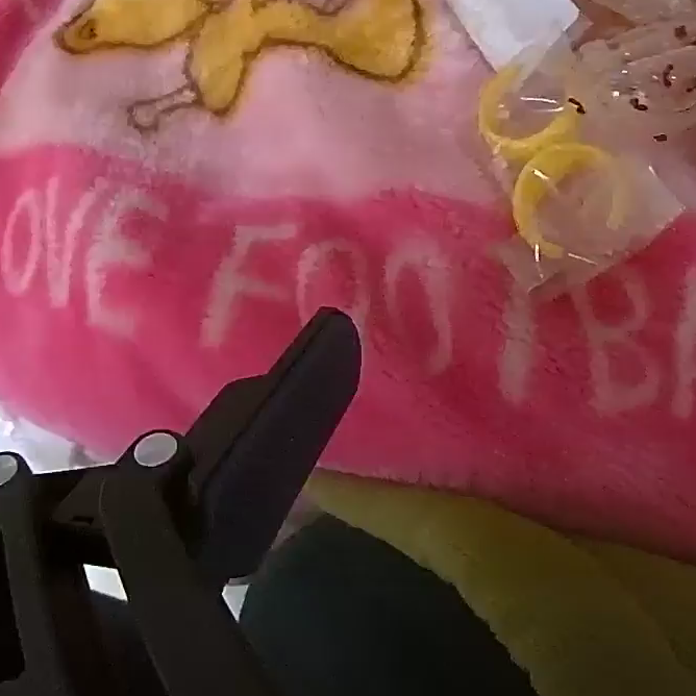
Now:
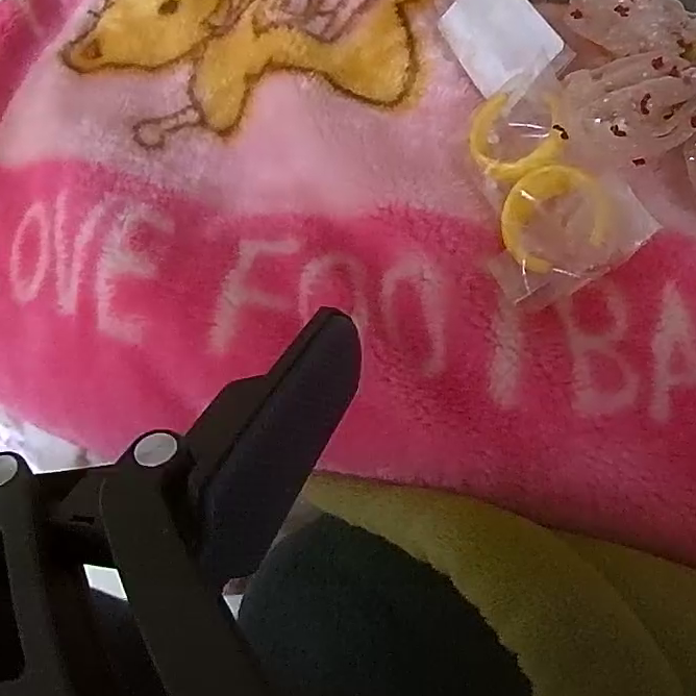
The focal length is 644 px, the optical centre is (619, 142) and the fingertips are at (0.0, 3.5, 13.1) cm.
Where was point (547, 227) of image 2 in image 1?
[561, 210]
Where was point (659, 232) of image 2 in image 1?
[681, 214]
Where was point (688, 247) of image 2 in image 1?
out of view
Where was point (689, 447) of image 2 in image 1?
out of view
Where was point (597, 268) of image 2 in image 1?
[615, 253]
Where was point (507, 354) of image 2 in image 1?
[519, 347]
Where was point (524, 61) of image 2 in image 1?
[537, 32]
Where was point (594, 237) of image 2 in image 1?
[612, 219]
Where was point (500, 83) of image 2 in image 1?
[511, 56]
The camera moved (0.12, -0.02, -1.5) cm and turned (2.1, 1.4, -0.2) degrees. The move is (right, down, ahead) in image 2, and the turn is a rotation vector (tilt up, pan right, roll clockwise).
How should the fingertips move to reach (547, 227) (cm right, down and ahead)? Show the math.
Same point in image 1: (561, 210)
Lens distortion: small
With the camera's turn undone = (561, 210) rotated by (-2.1, -1.4, 0.2) degrees = (545, 234)
Disparity in y = 234 − 227 = 7 px, too small to triangulate
Estimated depth ≈ 20.6 cm
Right of the camera = (x − centre x) × depth ÷ focal length = (547 − 619) × 20.6 ÷ 644 = -2.3 cm
Down from the camera = (y − centre y) × depth ÷ focal length = (227 − 142) × 20.6 ÷ 644 = 2.7 cm
From the fingertips = (right, down, depth) − fingertips = (-2.3, 2.7, 20.6) − (0.0, 3.5, 13.1) = (-2.3, -0.8, 7.5) cm
Is that point where the fingertips would close? no
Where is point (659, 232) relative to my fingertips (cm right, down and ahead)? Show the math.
Same point in image 1: (681, 214)
Lens distortion: small
With the camera's turn undone = (681, 214) rotated by (-2.1, -1.4, 0.2) degrees = (665, 238)
Disparity in x = 665 − 659 = 6 px, too small to triangulate
Estimated depth ≈ 22.3 cm
Right of the camera = (x − centre x) × depth ÷ focal length = (659 − 619) × 22.3 ÷ 644 = 1.4 cm
Down from the camera = (y − centre y) × depth ÷ focal length = (232 − 142) × 22.3 ÷ 644 = 3.1 cm
From the fingertips = (right, down, depth) − fingertips = (1.4, 3.1, 22.3) − (0.0, 3.5, 13.1) = (1.4, -0.4, 9.2) cm
Is that point where the fingertips would close? no
